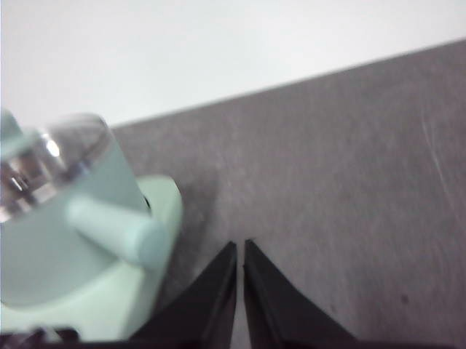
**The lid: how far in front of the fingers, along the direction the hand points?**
Roughly 16.7 centimeters.

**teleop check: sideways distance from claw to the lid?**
Looks like 17.0 centimeters left.

